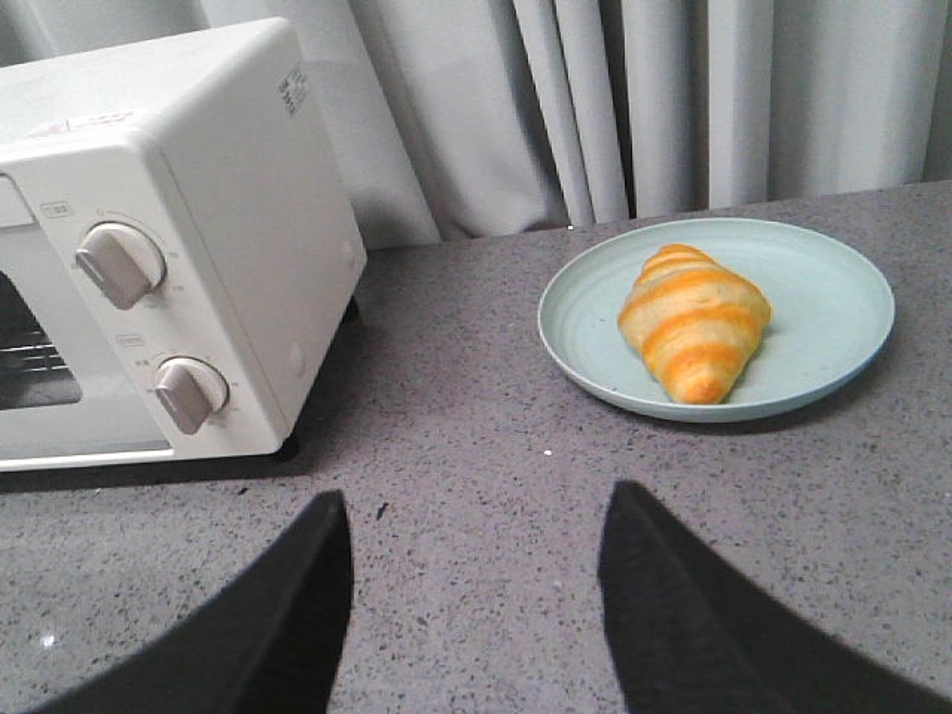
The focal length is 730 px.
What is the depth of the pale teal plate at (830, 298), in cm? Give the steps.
True size ≈ 19.7 cm
Edges: (539, 320), (893, 320)
Size in pixels = 893 − 539 = 354 px
Depth = focal length × true size ÷ size in pixels = 730 × 19.7 ÷ 354 = 40.6 cm
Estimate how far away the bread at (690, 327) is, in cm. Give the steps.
True size ≈ 7.9 cm
Edges: (631, 291), (746, 362)
Size in pixels = √((746 − 631)² + (362 − 291)²) = 135 px
Depth = focal length × true size ÷ size in pixels = 730 × 7.9 ÷ 135 = 42.7 cm
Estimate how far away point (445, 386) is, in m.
0.465
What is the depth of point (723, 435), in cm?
38.6
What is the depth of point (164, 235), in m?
0.326
